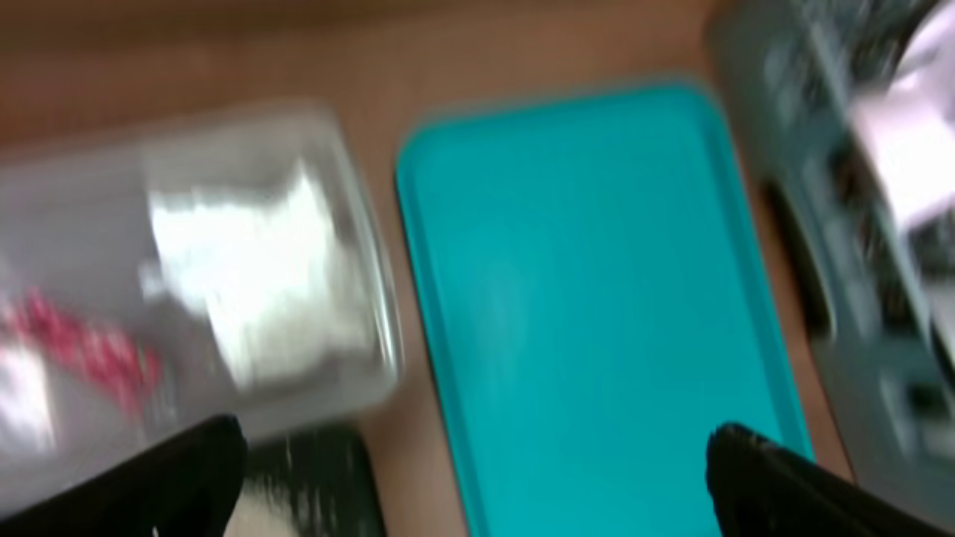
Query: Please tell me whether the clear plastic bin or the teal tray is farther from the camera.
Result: The teal tray.
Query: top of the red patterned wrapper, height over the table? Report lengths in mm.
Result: 49 millimeters.
